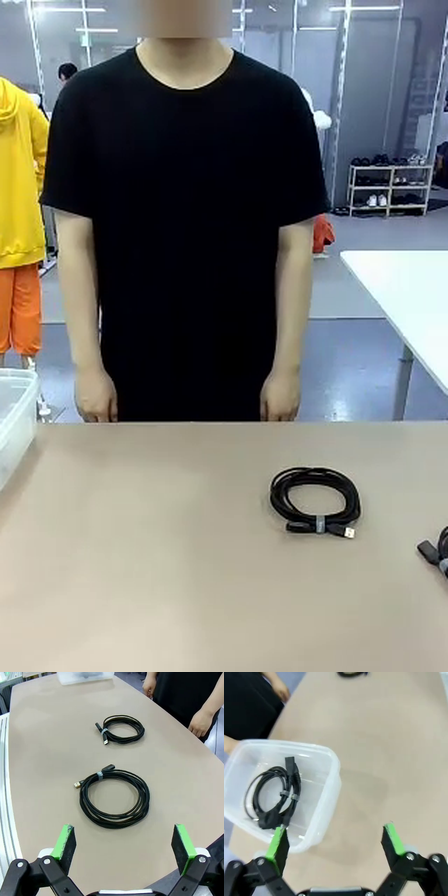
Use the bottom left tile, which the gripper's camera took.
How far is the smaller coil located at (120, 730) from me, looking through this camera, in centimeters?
55 cm or so.

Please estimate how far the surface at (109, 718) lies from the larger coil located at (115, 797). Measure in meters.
Just about 0.31 m.

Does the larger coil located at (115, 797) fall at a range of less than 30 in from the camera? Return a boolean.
true

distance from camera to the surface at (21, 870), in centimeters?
I'd estimate 8 cm.

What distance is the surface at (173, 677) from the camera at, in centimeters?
The surface at (173, 677) sits about 67 cm away.

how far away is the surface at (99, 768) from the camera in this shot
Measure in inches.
Depth: 18 in.

